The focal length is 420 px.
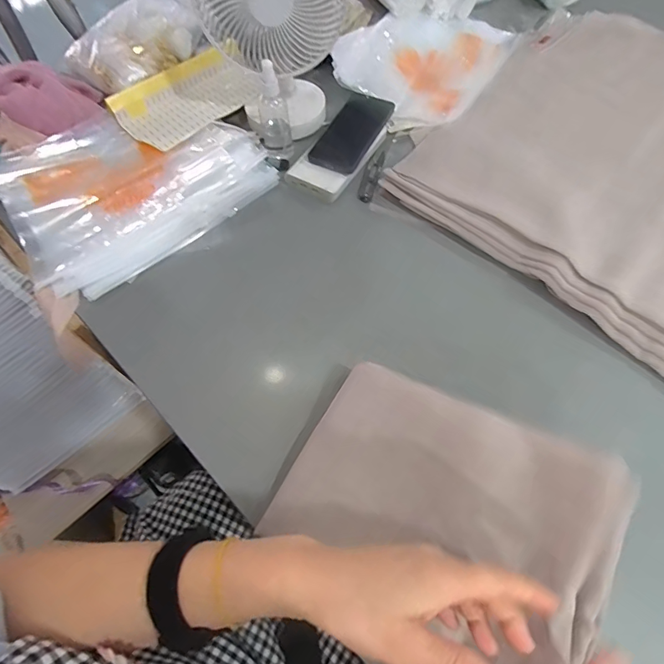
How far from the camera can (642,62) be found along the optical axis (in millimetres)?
664

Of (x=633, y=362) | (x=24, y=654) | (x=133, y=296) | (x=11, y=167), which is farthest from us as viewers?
(x=11, y=167)

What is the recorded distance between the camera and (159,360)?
548mm

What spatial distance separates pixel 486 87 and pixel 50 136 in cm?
66.2

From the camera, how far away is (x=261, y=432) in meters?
0.572

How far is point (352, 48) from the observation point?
66.6cm

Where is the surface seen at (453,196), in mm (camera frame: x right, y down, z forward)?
(161, -179, 551)

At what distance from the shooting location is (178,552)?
11.16 inches

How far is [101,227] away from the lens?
1.849ft

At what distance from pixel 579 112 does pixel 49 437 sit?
1040mm

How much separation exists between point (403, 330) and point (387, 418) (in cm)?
21.6

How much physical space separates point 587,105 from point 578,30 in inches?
7.37

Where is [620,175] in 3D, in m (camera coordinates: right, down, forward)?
(0.384, -0.208, 0.555)

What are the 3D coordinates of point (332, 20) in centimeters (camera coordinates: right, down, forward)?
(0.1, -39.1, 52.2)

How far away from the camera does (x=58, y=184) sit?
1.978ft

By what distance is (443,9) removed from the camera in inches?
29.95

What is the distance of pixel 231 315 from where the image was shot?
22.68 inches

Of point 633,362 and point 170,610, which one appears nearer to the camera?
point 170,610

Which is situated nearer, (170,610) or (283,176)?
(170,610)

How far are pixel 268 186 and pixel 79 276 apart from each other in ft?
0.899

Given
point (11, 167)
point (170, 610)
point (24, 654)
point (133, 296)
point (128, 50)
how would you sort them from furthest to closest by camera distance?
point (128, 50)
point (11, 167)
point (133, 296)
point (170, 610)
point (24, 654)

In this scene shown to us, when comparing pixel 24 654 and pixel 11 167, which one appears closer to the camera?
pixel 24 654

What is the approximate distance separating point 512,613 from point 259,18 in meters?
0.651
